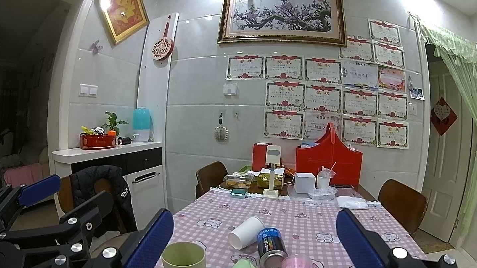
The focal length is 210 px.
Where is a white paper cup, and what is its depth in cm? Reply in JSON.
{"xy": [245, 232], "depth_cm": 50.7}
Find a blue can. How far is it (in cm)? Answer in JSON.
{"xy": [270, 249], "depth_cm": 41.0}
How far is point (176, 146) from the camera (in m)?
1.61
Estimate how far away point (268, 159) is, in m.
0.93
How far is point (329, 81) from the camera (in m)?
1.30
